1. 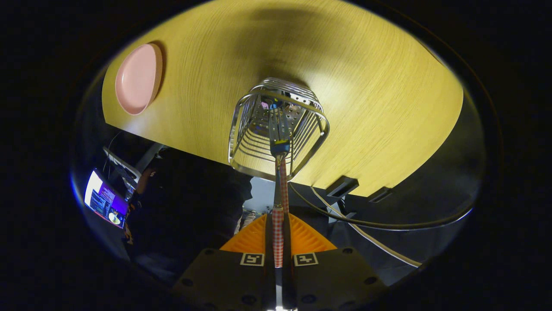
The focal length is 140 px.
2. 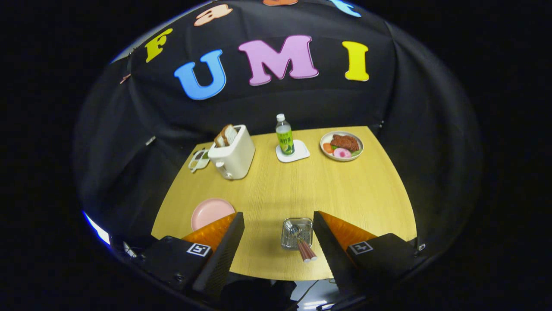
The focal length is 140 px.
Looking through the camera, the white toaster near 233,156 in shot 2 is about 51 cm away.
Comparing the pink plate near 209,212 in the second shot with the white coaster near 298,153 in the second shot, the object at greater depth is the white coaster.
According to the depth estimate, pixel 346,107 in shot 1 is 18 cm from the camera.
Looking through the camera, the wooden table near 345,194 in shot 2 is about 44 cm away.
